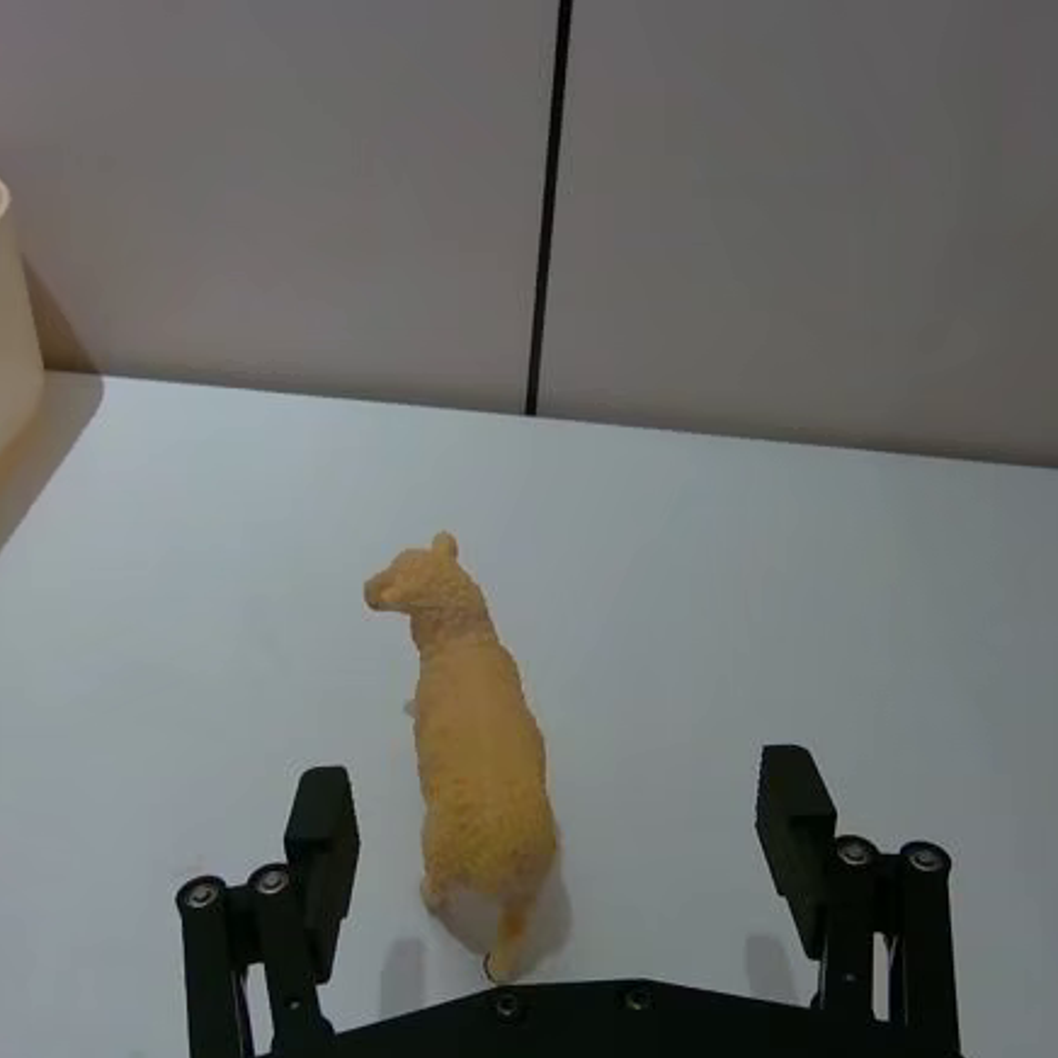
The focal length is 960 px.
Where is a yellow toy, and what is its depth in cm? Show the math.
Position in the image: (491, 835)
Opposite edges: (418, 768), (542, 744)
Size in pixels = sqrt((542 - 418)^2 + (768 - 744)^2) = 126 px
Real size: about 2.7 cm
Depth = focal length * real size / size in pixels = 960 * 2.7 / 126 = 20.6 cm
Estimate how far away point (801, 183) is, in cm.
32.0
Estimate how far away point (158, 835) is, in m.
0.241
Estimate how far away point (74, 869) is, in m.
0.233
